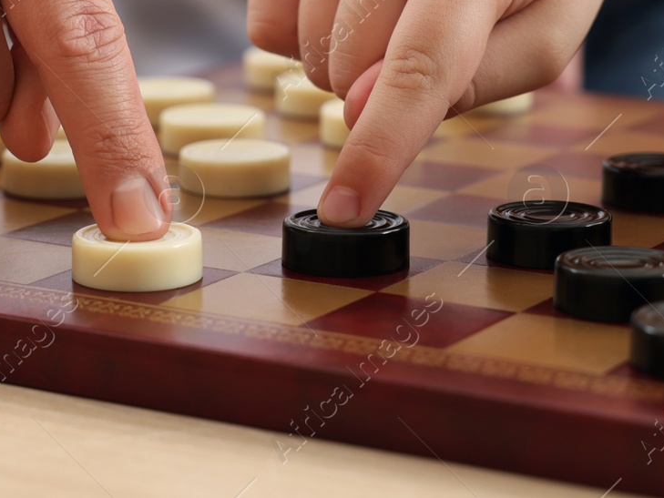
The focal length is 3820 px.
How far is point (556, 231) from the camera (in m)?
0.882
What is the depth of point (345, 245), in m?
0.872
